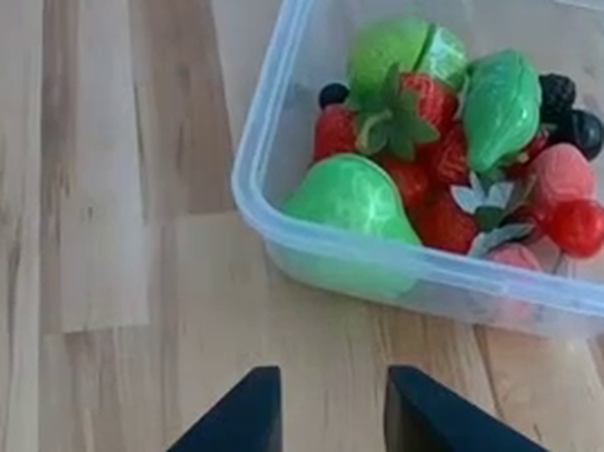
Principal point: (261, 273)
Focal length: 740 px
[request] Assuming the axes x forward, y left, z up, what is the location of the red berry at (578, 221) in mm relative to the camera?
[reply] (304, -129, 22)
